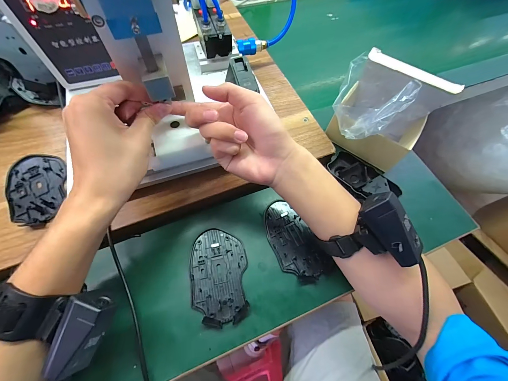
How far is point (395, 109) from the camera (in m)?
0.28
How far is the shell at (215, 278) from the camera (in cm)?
29.7
